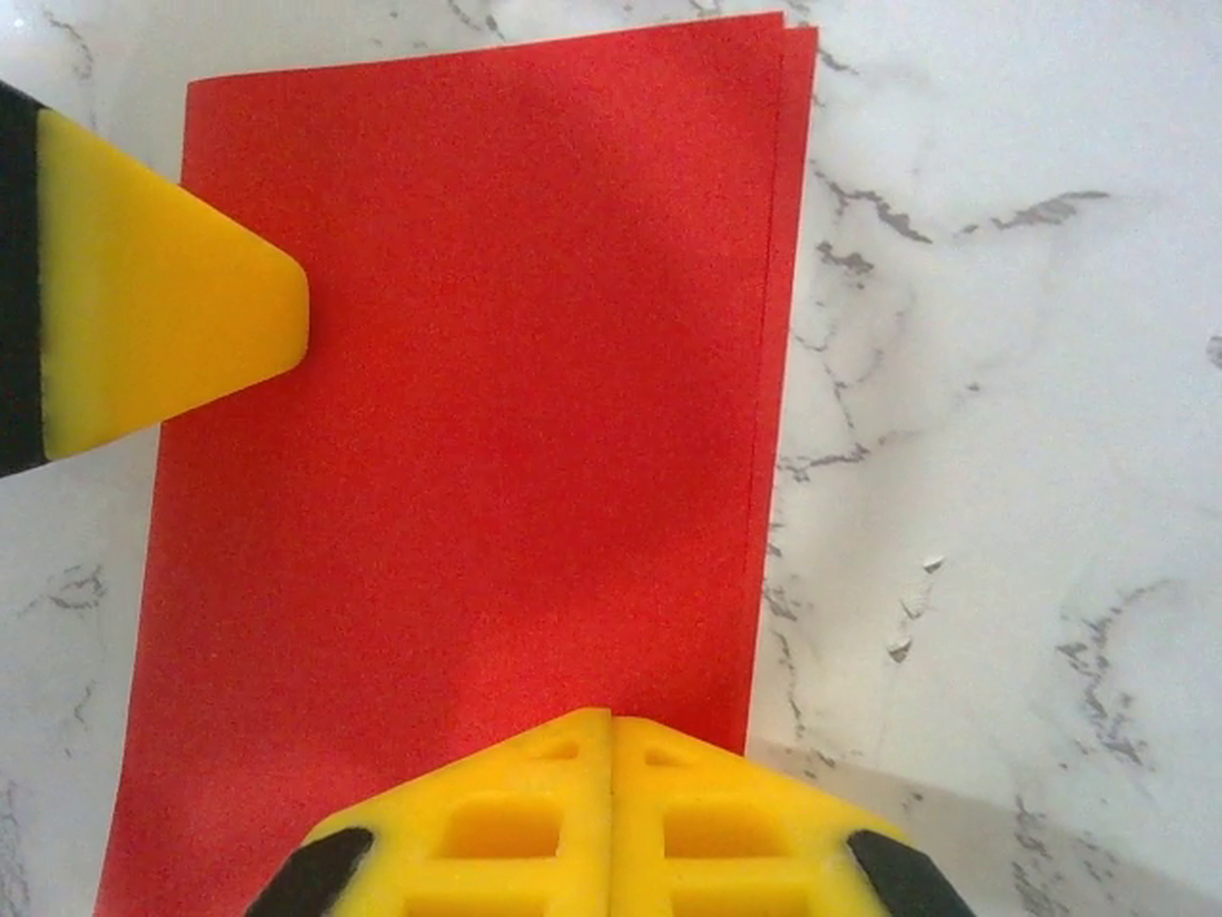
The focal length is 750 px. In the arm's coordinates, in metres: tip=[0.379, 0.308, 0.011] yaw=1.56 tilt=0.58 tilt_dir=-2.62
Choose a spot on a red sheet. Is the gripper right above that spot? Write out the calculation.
Red sheet: pixel (485, 524)
Going straight down, the gripper lands at: (619, 751)
Error right in the picture ≈ -0.018 m
Error up in the picture ≈ 0.029 m
Picture right, in the arm's axes = (cos(yaw), sin(yaw)) = (cos(1.56), sin(1.56)) = (0.011, 1.000)
Picture up, in the arm's axes = (-sin(yaw), cos(yaw)) = (-1.000, 0.011)
Move = error right × picture right + error up × picture up = -0.018 × (0.011, 1.000) + 0.029 × (-1.000, 0.011) = (-0.029, -0.018) m
Goal = tip + move = (0.379, 0.308) + (-0.029, -0.018) = (0.350, 0.290) m
Distance to move = √((-0.029)² + (-0.018)²) = 0.034 m
Lined up (within 0.02 m)? 0.034 ≥ 0.02, so no
